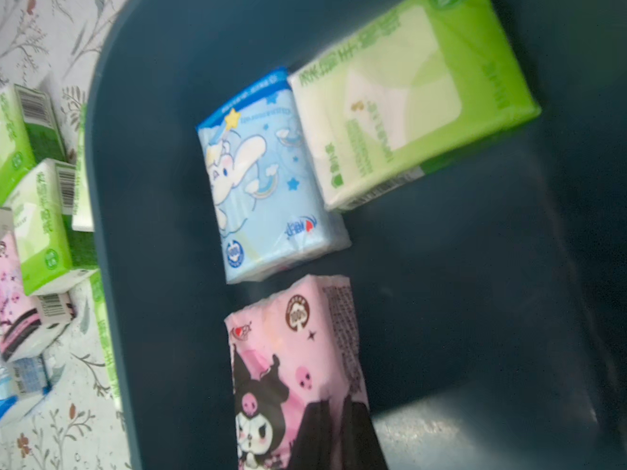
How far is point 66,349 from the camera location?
0.839ft

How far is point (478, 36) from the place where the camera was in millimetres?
93

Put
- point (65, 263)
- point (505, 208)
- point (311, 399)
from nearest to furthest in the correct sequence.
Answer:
point (311, 399)
point (505, 208)
point (65, 263)

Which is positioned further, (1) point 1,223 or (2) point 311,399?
(1) point 1,223

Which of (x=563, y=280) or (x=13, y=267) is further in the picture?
(x=13, y=267)

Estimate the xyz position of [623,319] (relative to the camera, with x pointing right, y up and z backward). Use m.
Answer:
(0.093, -0.024, -0.088)

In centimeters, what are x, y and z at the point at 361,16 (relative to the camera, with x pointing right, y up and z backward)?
(2.1, 8.7, -13.6)

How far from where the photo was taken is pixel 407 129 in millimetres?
102

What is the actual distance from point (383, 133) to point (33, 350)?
0.968ft

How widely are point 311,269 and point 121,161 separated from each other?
8.8cm

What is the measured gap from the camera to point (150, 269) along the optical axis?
13.0cm

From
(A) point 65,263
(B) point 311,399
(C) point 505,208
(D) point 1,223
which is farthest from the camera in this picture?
(D) point 1,223

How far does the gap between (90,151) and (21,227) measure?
156 mm

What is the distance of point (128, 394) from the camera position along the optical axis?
0.112 m

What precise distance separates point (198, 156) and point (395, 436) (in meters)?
0.152

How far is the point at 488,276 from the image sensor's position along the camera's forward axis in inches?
4.50

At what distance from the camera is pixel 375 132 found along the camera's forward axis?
107 millimetres

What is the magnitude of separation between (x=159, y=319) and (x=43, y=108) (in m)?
0.240

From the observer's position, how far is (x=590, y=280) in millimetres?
97

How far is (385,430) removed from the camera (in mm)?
130

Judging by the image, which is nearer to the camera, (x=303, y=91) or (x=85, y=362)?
(x=303, y=91)

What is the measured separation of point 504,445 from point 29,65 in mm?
424

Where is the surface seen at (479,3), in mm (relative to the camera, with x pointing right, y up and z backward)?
(50, 65, -93)
